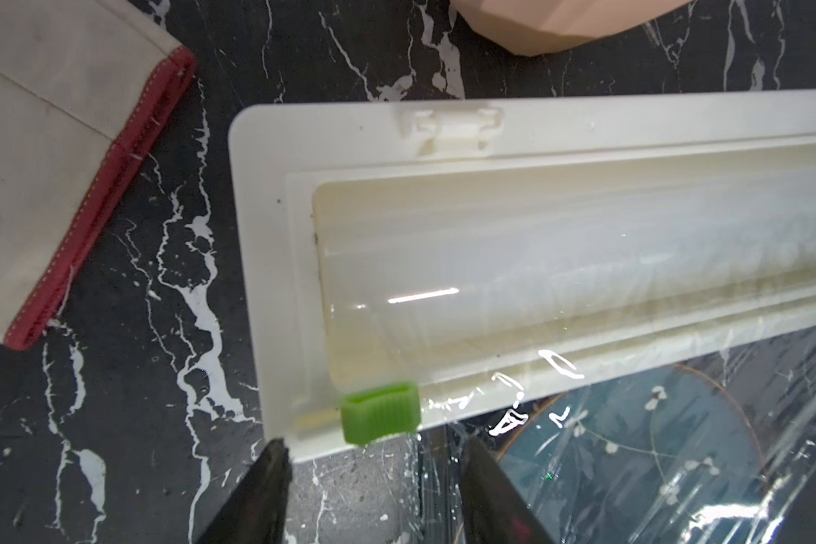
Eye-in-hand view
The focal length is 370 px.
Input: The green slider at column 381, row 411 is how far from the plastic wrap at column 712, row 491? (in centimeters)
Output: 29.5 centimeters.
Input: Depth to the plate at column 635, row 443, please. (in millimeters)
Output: 230 millimeters.
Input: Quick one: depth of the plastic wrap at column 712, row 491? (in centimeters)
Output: 25.2 centimeters.
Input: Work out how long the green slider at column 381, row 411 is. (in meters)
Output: 0.022 meters.
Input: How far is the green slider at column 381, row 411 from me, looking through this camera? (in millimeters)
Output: 98 millimeters.
